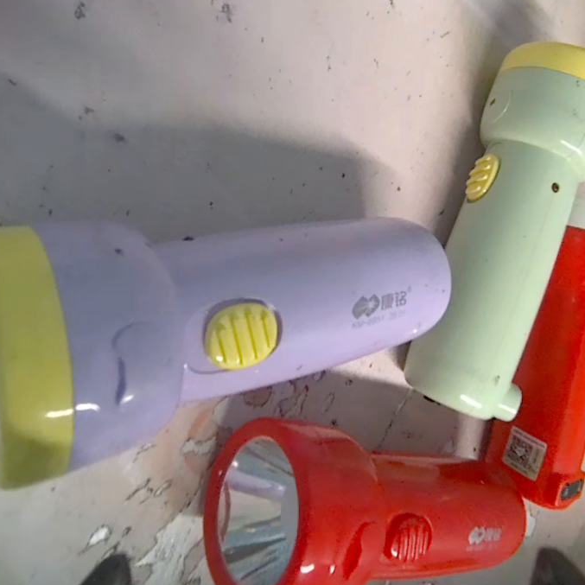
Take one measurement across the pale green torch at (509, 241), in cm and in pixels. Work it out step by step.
True size ≈ 11.9 cm
Edges: (454, 408), (575, 47)
Size in the image = √((575 − 454)² + (408 − 47)²) = 381 px
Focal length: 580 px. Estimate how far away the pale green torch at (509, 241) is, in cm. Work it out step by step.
Depth = focal length × true size / size in the image = 580 × 11.9 / 381 = 18.1 cm
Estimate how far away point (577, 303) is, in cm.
22.8
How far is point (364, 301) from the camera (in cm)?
14.5
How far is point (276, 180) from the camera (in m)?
0.170
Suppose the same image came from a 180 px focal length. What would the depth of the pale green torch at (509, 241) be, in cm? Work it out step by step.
Depth = focal length × true size / size in the image = 180 × 11.9 / 381 = 5.6 cm
